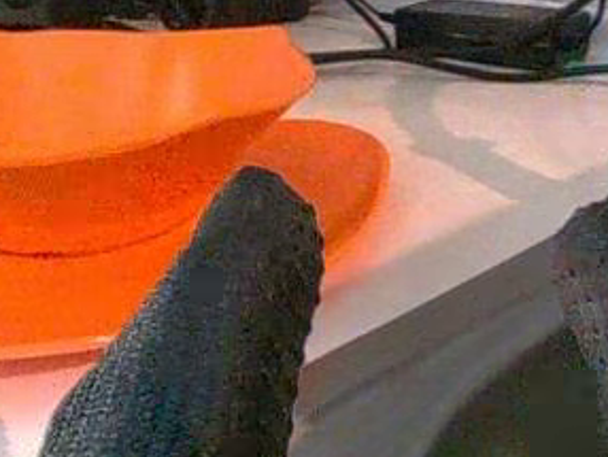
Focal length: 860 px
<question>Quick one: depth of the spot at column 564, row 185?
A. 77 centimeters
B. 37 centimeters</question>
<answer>B. 37 centimeters</answer>
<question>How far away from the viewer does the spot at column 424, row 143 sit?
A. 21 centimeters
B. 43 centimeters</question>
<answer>B. 43 centimeters</answer>
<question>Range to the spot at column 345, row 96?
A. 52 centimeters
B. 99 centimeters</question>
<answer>A. 52 centimeters</answer>
